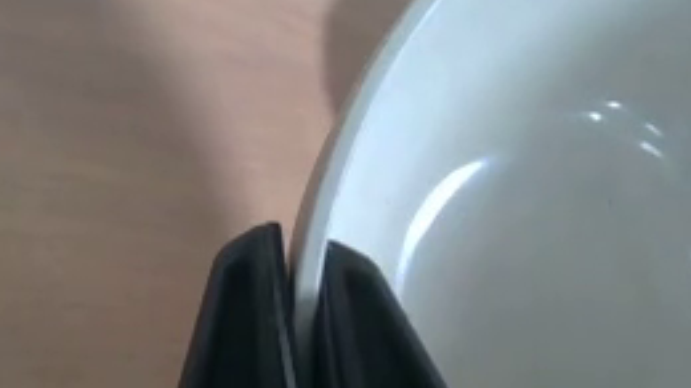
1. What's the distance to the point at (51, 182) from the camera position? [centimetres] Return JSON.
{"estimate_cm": 17.0}
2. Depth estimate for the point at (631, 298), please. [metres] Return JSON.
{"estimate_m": 0.173}
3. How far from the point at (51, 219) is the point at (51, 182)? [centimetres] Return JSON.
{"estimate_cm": 0.9}
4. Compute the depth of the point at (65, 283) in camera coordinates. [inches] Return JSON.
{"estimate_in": 6.4}
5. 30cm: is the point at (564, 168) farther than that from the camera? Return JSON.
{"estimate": false}
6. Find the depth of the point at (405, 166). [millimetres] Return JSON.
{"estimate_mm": 149}
